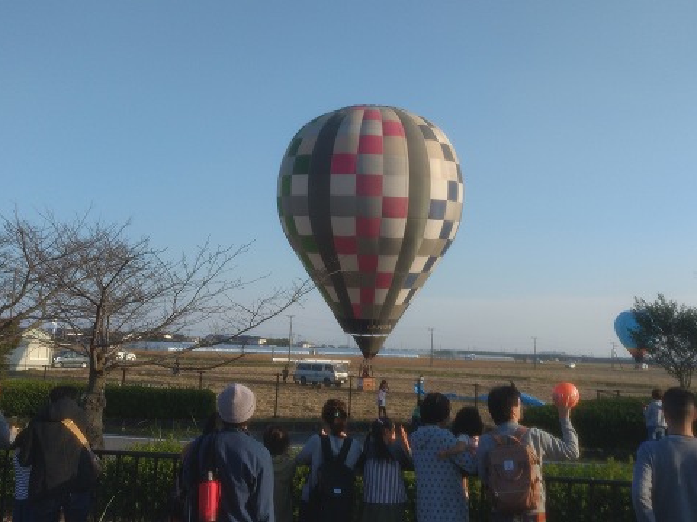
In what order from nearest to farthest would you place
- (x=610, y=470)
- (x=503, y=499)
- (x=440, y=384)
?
1. (x=503, y=499)
2. (x=610, y=470)
3. (x=440, y=384)

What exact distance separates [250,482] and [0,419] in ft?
7.20

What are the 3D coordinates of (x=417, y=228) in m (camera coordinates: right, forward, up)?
(2.29, 26.01, 1.08)

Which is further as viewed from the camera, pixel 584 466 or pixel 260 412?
pixel 260 412

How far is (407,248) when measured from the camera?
2611 cm

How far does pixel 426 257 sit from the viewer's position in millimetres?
26841

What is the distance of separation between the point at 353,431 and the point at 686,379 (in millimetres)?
15130

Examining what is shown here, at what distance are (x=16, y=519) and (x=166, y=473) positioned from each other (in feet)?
8.58

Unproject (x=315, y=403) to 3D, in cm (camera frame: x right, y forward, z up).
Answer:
(-117, 2851, -516)

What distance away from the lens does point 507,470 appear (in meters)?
4.32

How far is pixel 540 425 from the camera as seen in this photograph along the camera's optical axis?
18.9 meters

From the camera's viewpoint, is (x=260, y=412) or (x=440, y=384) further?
(x=440, y=384)

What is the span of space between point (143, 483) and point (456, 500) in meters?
4.42

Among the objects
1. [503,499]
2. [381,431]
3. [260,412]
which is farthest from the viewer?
[260,412]

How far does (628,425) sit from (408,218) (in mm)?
10429

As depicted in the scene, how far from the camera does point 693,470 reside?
3.88m

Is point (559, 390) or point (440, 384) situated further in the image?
point (440, 384)

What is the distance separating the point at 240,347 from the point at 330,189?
15.9m

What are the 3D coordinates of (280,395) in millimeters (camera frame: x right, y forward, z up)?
(-2730, 32138, -5448)

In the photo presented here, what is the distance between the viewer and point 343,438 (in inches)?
208

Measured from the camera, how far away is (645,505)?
12.7 ft

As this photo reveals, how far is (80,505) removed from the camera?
5.37 meters

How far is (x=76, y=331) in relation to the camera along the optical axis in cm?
1006
